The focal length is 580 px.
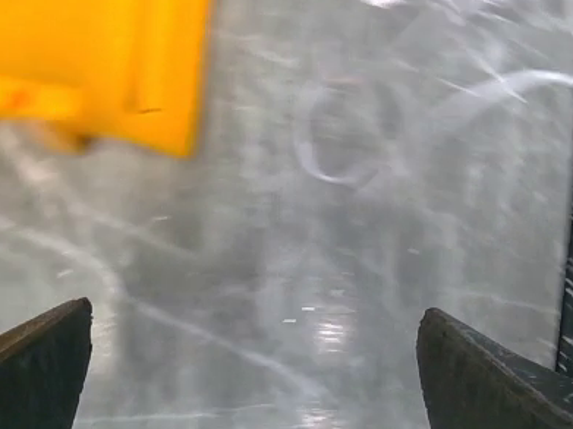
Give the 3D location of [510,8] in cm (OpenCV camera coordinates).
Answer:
(11.6, -10.6, 30.4)

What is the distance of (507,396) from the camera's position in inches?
3.65

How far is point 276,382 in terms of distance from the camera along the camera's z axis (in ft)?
0.870

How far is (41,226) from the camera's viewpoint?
10.10 inches

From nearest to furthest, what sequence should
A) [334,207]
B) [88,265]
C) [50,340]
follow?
[50,340], [88,265], [334,207]

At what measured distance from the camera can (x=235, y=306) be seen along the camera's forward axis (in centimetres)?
26.6

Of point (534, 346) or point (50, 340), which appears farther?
point (534, 346)

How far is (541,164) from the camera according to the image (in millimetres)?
298

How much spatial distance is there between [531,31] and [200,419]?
257mm

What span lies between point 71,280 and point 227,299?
0.234 ft

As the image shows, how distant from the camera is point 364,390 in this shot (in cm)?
27.1

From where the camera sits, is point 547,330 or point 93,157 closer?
point 93,157

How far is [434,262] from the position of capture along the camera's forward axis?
28.3cm

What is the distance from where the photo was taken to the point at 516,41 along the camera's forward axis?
0.303 m

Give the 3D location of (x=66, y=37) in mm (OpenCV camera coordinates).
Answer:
(-101, -81, 266)

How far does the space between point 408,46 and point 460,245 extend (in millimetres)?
103

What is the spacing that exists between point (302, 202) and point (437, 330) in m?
0.148

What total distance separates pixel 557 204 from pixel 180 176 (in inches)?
7.53

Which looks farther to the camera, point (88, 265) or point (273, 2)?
point (273, 2)

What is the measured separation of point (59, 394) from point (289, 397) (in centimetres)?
15.5

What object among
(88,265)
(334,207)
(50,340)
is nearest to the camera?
(50,340)

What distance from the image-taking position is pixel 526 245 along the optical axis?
29.2 centimetres

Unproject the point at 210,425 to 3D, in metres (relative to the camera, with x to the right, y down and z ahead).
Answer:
(-0.035, 0.098, 0.258)
